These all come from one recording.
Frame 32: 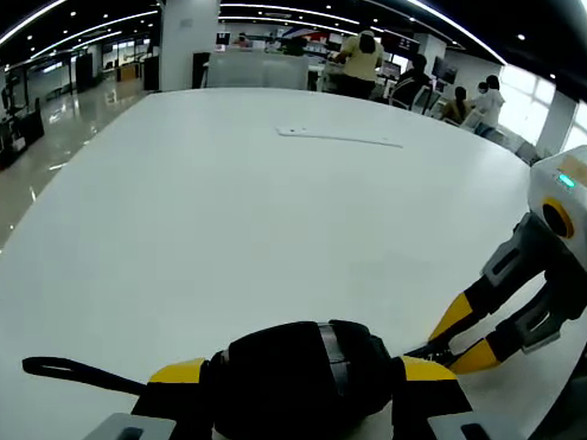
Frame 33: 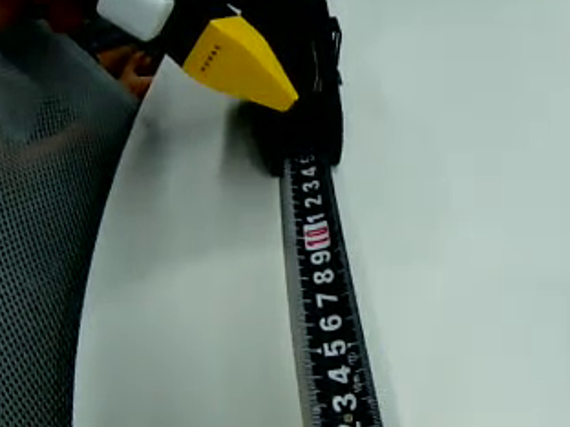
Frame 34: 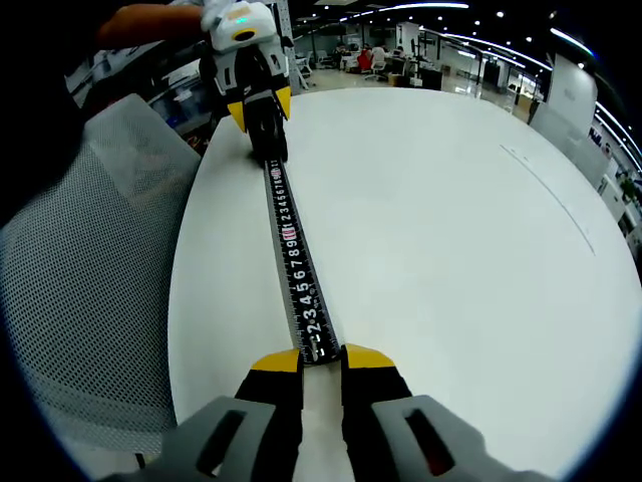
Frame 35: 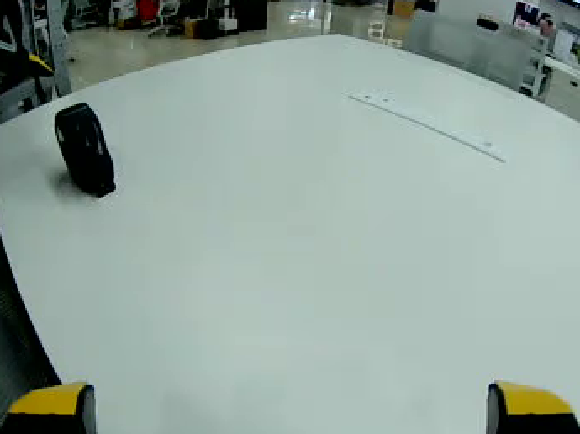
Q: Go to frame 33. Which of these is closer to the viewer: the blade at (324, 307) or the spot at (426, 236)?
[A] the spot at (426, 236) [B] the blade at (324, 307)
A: [B]
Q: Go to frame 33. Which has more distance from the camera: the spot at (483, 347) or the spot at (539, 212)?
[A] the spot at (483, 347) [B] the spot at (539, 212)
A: [B]
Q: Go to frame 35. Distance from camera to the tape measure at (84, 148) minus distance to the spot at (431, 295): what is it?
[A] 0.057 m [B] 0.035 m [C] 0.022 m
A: [A]
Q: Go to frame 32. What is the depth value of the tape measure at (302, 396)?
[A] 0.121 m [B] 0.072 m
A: [B]
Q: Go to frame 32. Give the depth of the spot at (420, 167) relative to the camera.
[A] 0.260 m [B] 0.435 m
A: [B]
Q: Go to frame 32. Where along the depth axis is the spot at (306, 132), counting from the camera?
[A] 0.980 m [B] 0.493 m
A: [B]
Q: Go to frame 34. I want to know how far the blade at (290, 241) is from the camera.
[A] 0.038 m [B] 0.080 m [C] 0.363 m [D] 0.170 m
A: [D]
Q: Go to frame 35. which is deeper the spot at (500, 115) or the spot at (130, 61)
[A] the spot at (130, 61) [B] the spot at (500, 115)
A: [A]
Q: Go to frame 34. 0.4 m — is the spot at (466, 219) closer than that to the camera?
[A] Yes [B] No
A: [A]
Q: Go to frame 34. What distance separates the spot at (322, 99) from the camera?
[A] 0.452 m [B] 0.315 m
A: [A]
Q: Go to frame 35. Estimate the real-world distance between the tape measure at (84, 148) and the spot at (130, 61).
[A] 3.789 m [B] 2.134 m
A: [A]
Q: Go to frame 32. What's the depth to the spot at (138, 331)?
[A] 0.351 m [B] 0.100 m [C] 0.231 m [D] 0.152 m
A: [D]
